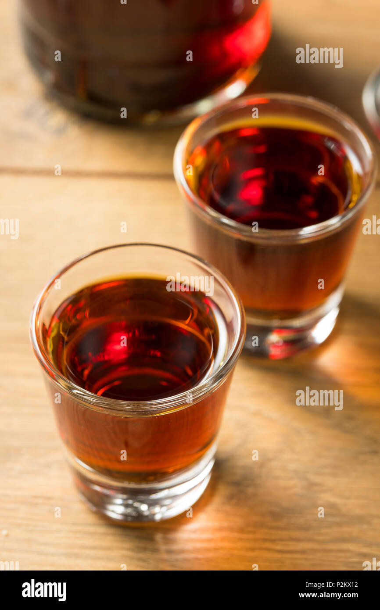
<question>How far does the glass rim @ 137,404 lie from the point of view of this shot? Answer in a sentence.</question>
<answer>The glass rim @ 137,404 appears at a camera distance of 27.2 centimeters.</answer>
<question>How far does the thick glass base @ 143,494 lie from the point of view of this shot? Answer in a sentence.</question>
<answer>The thick glass base @ 143,494 appears at a camera distance of 30.1 centimeters.</answer>
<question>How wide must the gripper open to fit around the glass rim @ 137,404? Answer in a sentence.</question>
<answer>The span of the glass rim @ 137,404 from edge to edge is 4.9 centimeters.</answer>
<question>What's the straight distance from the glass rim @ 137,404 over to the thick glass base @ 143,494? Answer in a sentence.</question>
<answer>The Euclidean distance from the glass rim @ 137,404 to the thick glass base @ 143,494 measures 3.9 centimeters.</answer>
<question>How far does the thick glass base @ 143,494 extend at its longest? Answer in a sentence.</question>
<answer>A ruler laid along the thick glass base @ 143,494 would read about 3.3 centimeters.</answer>
